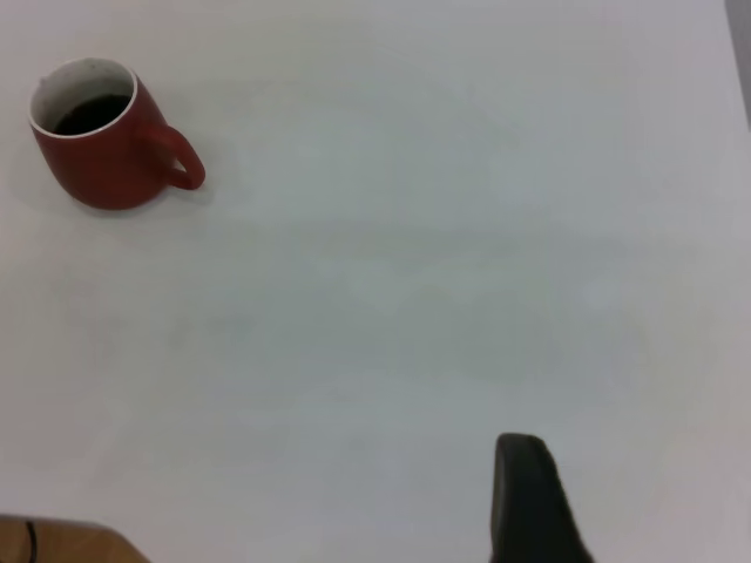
Looking at the picture, what's the actual width of the cup? [inches] Tell me briefly.
The physical width of the cup comes out to 3.8 inches.
